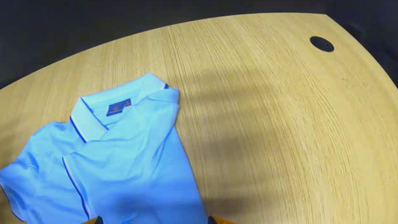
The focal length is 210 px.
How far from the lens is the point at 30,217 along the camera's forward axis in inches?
7.59

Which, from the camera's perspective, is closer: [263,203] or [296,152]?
[263,203]

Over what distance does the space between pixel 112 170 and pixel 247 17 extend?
0.47 m

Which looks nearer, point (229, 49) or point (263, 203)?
point (263, 203)

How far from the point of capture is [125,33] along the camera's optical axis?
1.404 feet

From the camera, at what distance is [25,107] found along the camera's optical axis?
34.5 centimetres

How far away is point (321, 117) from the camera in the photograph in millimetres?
276

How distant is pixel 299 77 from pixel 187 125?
21.6 cm

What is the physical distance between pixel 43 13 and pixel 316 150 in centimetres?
55.6

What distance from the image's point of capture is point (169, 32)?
16.83 inches

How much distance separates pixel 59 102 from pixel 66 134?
0.363 ft

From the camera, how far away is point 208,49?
37.9cm

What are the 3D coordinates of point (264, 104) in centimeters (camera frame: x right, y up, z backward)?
(9.8, 1.4, -29.5)

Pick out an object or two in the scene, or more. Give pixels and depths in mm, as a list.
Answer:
- light blue shirt (132, 200): 218 mm
- desk (305, 142): 255 mm

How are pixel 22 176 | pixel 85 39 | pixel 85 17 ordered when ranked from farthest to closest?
pixel 85 39 → pixel 85 17 → pixel 22 176

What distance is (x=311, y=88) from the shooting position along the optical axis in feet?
1.01

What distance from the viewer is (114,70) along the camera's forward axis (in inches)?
14.61

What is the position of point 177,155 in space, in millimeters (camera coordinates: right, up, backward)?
(-27, -63, -255)
